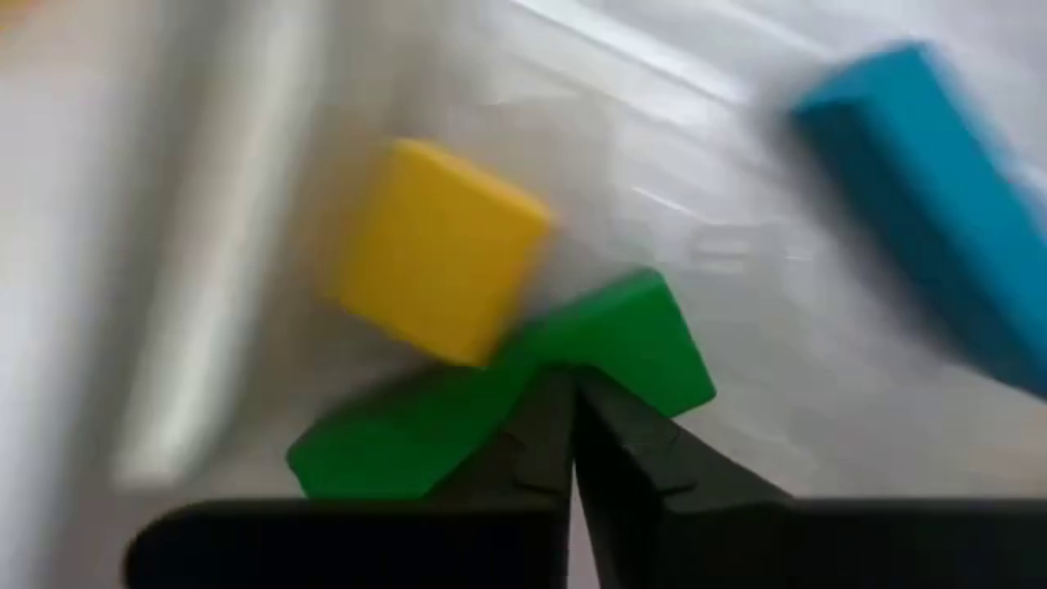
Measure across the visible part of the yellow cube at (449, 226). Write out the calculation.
True span ≈ 3.2 cm
Opposite edges: (394, 336), (480, 168)
Span in the image = sqrt((480 - 394)^2 + (336 - 168)^2) = 189 px
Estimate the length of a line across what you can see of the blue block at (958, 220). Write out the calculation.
True span ≈ 2.8 cm
Opposite edges: (896, 269), (1020, 173)
Span in the image = sqrt((1020 - 896)^2 + (269 - 173)^2) = 157 px
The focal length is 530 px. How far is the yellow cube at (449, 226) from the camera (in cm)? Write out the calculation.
Distance from the camera = focal length * true span / span in the image = 530 * 3.2 / 189 = 9.0 cm
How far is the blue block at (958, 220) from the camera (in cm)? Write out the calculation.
Distance from the camera = focal length * true span / span in the image = 530 * 2.8 / 157 = 9.5 cm
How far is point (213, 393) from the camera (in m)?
0.12
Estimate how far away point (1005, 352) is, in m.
0.10
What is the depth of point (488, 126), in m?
0.11
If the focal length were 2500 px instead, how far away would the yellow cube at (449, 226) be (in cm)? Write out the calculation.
Distance from the camera = focal length * true span / span in the image = 2500 * 3.2 / 189 = 42.3 cm
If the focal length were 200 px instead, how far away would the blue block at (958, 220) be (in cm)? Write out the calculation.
Distance from the camera = focal length * true span / span in the image = 200 * 2.8 / 157 = 3.6 cm
